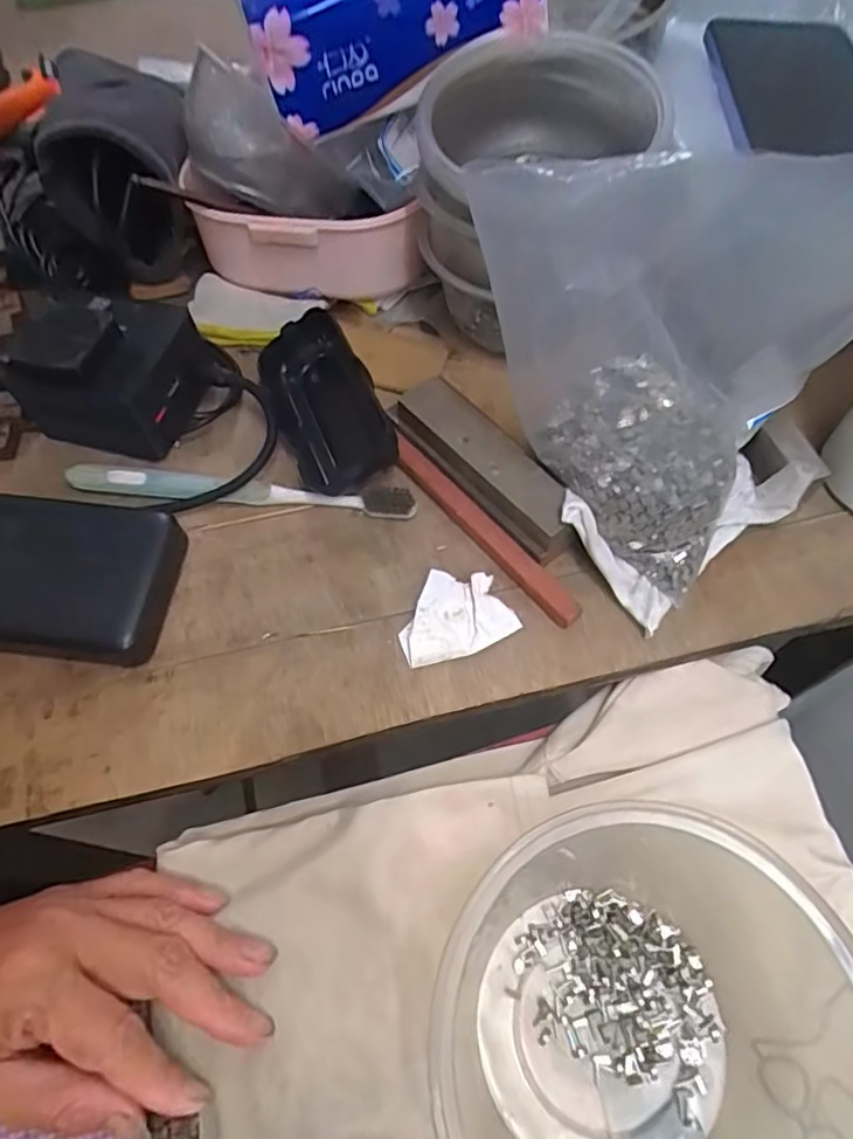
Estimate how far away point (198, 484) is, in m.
0.33
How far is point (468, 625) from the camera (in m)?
0.30
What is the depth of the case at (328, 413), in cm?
35.3
